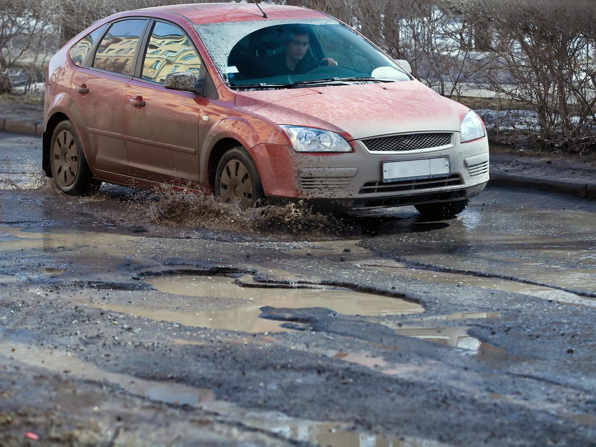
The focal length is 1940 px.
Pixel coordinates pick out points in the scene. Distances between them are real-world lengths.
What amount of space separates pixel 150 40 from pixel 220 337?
7.53 meters

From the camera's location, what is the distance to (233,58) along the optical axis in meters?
14.8

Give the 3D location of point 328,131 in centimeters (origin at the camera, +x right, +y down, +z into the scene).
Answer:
(21, -62, 1314)

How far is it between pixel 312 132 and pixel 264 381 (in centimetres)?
582

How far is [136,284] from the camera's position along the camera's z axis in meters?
10.8

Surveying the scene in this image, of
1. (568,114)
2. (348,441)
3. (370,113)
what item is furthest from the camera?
(568,114)

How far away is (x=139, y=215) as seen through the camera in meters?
15.4

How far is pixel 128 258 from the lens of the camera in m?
12.1

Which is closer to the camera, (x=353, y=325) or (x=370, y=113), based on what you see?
(x=353, y=325)

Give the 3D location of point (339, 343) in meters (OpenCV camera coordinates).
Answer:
(0.18, 0.52, 8.45)

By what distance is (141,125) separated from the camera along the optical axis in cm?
1540

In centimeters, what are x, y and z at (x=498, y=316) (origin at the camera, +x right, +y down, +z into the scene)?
(97, 45, 935)

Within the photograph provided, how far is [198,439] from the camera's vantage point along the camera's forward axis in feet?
20.5

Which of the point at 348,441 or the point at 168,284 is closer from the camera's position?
the point at 348,441

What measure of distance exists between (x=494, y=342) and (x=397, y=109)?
548 cm

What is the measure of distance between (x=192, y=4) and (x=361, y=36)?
1.52m

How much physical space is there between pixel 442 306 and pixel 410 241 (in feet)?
12.0

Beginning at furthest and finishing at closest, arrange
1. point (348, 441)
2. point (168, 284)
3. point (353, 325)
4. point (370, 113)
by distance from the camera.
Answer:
point (370, 113) > point (168, 284) > point (353, 325) > point (348, 441)

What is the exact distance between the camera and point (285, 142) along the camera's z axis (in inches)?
518

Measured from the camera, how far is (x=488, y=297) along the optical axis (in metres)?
10.1

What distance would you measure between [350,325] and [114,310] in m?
1.32

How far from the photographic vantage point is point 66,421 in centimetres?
646
